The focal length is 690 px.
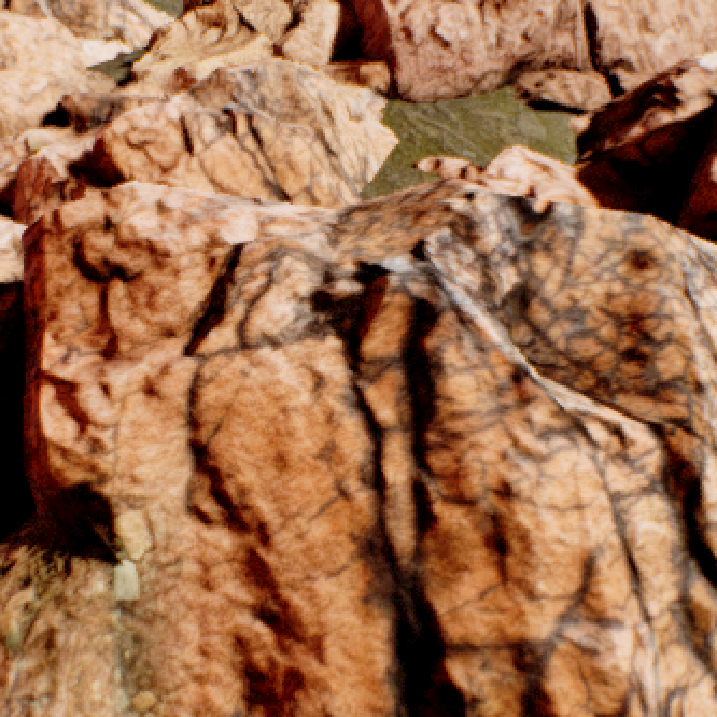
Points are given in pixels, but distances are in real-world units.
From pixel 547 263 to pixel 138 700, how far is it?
24.7ft

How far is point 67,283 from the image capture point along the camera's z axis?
959cm

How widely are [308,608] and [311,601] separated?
78mm

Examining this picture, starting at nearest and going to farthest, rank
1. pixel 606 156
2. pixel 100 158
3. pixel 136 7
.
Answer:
pixel 100 158 → pixel 606 156 → pixel 136 7

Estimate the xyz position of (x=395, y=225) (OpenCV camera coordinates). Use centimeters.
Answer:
(44, -184, 975)

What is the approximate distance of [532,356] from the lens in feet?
30.3

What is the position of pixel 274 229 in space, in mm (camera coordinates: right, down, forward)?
(-1265, -1863, 9922)

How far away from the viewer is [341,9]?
812 inches

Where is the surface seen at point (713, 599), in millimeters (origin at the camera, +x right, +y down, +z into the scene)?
(3925, 2731, 8354)

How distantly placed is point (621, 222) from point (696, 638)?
5.19m

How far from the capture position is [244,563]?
312 inches

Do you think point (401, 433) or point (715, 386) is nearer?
point (401, 433)

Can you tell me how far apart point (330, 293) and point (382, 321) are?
756mm

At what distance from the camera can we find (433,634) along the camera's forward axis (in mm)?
7663

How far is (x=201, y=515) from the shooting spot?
7963 millimetres

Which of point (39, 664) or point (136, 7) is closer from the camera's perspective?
point (39, 664)

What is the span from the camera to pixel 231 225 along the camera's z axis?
9821 millimetres

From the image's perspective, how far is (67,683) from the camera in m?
7.02

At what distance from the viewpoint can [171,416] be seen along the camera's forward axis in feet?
26.6

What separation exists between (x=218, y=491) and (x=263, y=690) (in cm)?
231

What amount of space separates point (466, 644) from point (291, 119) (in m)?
12.0

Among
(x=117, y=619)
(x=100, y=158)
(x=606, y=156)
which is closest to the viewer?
(x=117, y=619)
